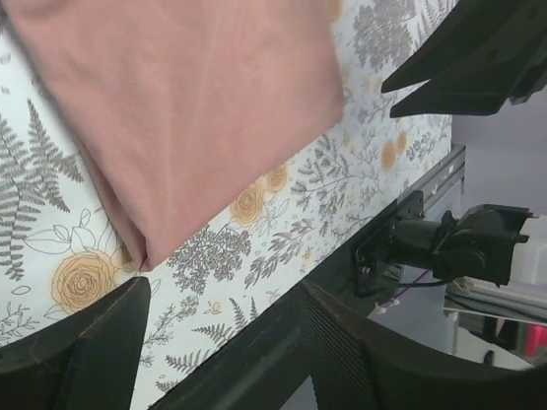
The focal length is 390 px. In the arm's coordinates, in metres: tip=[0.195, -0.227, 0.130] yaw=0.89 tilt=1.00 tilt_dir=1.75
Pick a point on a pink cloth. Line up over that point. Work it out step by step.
Pink cloth: pixel (186, 98)
Spot straight below the gripper: (84, 244)
Offset right in the picture ≈ 0.076 m
Offset up in the picture ≈ 0.091 m
Picture right, in the arm's axes = (cos(yaw), sin(yaw)) = (cos(0.89), sin(0.89)) = (0.629, 0.777)
Picture up, in the arm's axes = (-sin(yaw), cos(yaw)) = (-0.777, 0.629)
Move = offset right · picture right + offset up · picture up = 0.076 · (0.629, 0.777) + 0.091 · (-0.777, 0.629) = (-0.023, 0.116) m
Target = tip + move = (0.195, -0.227) + (-0.023, 0.116) = (0.172, -0.111) m
Distance to move = √((-0.023)² + 0.116²) = 0.118 m
Lined up before moving (within 0.02 m)? 0.118 ≥ 0.02, so no
